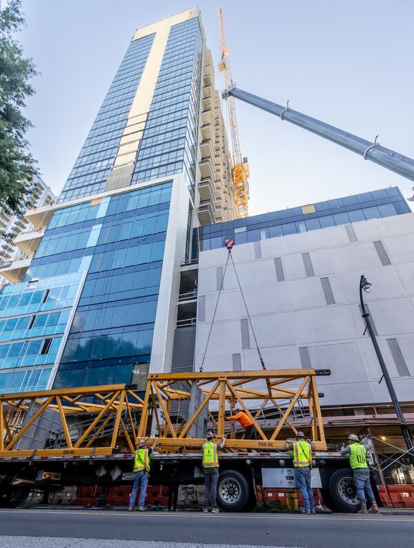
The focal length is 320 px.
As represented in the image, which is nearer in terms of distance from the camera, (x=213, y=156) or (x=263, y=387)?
(x=263, y=387)

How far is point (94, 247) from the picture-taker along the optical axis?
35.7 meters

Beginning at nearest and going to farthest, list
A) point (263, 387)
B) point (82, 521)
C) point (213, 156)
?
point (82, 521), point (263, 387), point (213, 156)

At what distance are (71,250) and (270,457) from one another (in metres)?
33.7

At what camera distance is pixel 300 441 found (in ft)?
28.9

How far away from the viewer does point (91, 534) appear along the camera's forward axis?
16.9ft

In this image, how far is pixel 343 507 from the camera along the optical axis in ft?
27.2

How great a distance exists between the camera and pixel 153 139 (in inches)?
1855

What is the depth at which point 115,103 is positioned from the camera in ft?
190

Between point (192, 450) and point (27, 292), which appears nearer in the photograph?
point (192, 450)

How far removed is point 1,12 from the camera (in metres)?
13.6

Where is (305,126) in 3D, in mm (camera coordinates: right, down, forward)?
(7177, -10778, 23156)

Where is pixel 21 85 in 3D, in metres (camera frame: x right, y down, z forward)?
(-8.17, -8.33, 13.98)

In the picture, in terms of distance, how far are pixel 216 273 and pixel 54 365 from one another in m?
16.5

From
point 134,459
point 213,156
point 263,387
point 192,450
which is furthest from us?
point 213,156

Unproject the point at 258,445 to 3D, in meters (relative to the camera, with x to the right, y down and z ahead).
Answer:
(1.64, 5.50, 10.15)

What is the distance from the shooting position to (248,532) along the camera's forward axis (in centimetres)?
527

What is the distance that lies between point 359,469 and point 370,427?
6973mm

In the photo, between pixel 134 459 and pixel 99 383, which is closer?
pixel 134 459

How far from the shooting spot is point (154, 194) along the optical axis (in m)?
38.2

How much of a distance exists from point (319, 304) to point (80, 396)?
61.5ft

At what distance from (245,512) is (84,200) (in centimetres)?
4107

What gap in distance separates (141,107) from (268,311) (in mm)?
44929
